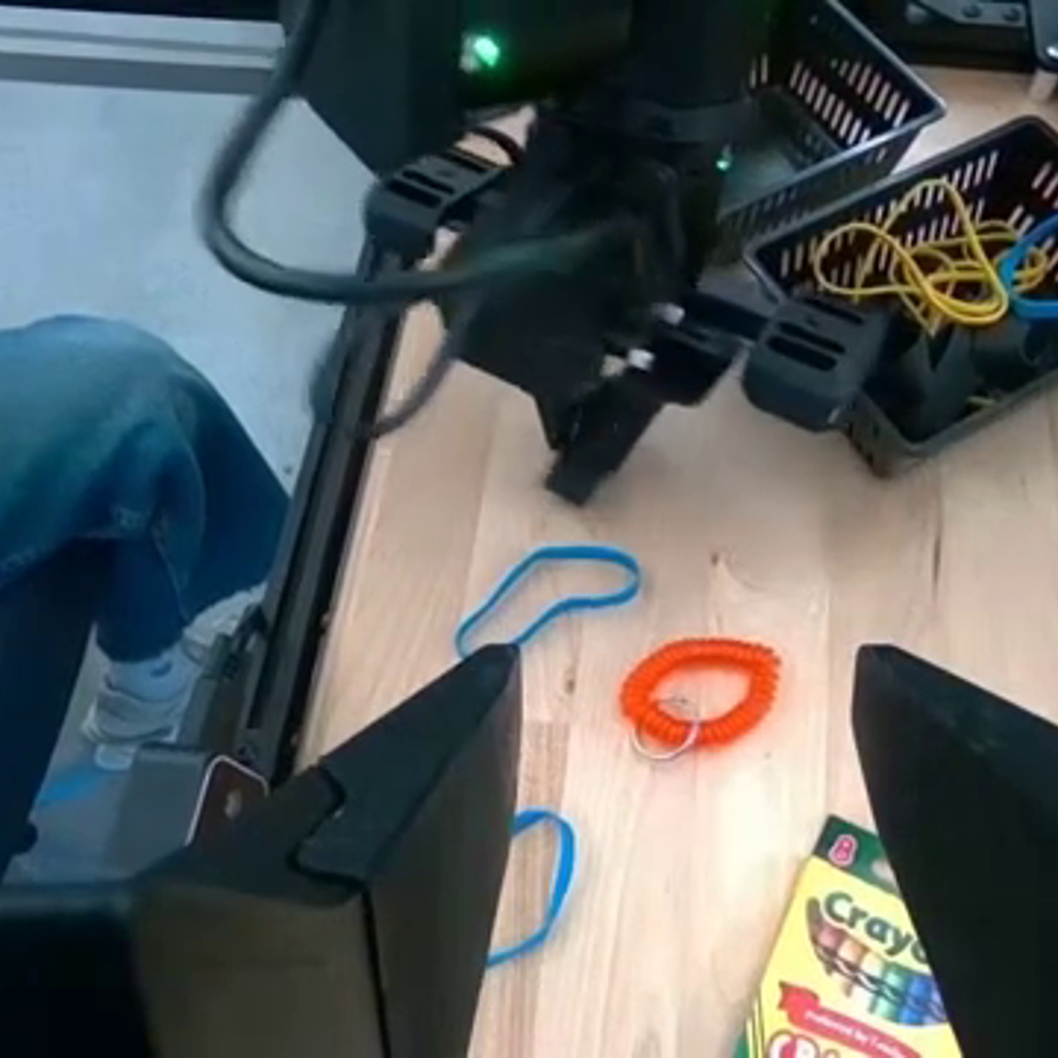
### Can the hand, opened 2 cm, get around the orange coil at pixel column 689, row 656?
No.

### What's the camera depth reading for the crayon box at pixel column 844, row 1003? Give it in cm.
30

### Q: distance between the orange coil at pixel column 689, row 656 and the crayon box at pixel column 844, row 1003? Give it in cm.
13

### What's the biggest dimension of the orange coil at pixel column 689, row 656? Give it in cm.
6

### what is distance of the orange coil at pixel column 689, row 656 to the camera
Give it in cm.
36

